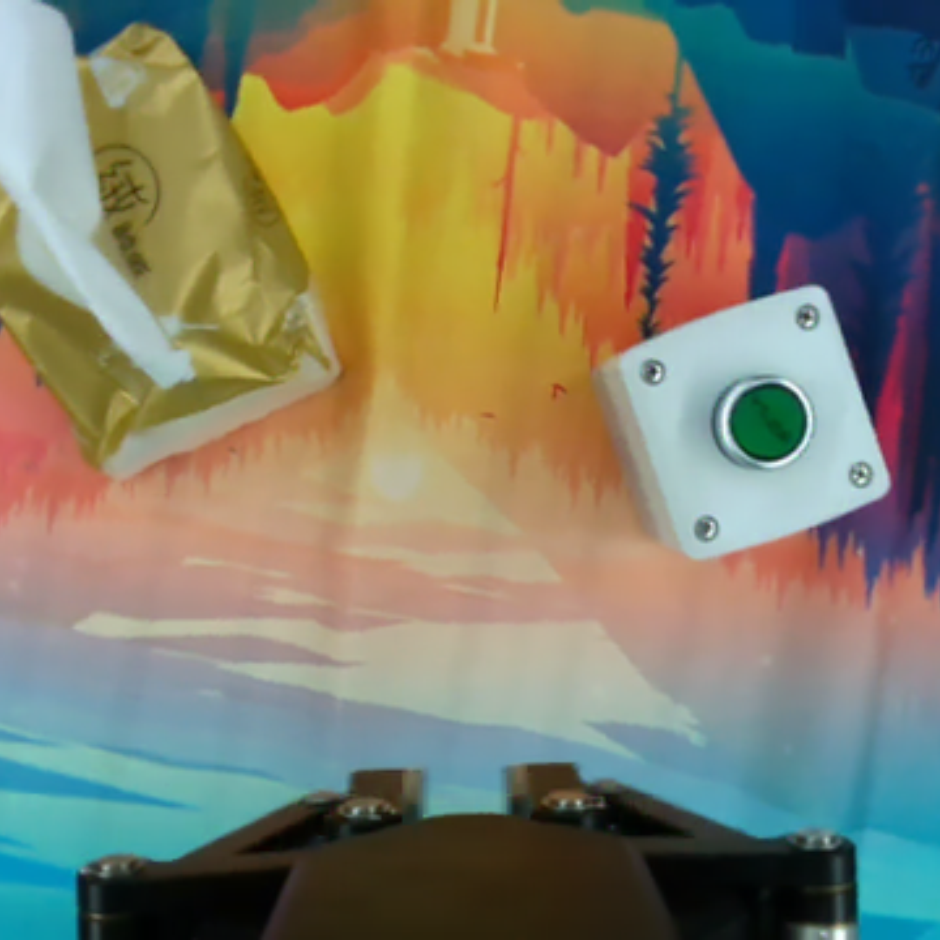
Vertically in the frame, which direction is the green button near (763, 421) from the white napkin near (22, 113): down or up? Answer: down
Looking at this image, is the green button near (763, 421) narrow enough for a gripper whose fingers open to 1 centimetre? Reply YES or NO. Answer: NO.
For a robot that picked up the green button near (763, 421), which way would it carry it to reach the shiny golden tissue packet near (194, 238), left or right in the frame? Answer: left
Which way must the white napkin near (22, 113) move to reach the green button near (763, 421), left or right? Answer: right
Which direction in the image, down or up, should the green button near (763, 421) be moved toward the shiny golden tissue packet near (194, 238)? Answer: up
